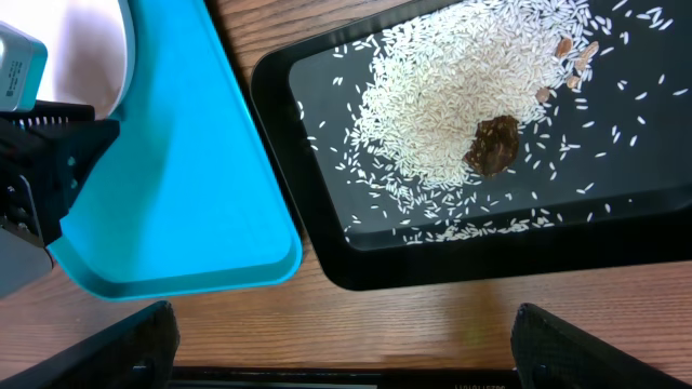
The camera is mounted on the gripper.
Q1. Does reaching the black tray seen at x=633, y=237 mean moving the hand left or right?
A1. right

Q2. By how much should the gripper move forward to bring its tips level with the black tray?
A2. 13.3 cm

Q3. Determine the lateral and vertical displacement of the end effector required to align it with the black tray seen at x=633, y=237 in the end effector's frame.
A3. right 19.7 cm, then down 5.5 cm

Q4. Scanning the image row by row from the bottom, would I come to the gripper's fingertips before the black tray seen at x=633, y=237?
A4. yes

